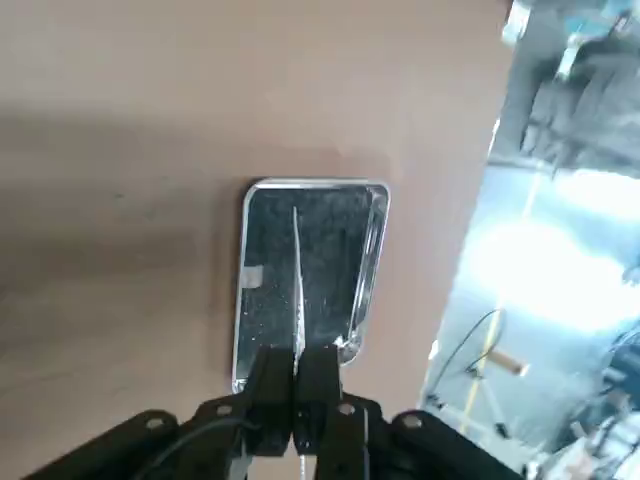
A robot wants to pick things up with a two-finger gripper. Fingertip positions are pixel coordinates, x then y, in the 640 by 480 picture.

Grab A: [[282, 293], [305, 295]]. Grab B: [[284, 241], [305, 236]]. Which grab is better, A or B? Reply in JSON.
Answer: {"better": "A", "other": "off_balance"}

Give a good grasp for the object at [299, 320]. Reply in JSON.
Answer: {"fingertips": [[283, 295], [304, 289]]}

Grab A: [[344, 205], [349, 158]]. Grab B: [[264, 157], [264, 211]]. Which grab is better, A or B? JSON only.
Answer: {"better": "A", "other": "off_balance"}

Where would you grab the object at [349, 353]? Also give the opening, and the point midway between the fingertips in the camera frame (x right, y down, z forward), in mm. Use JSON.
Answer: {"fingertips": [[356, 241], [388, 222]], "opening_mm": 60, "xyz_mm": [66, -17, 518]}

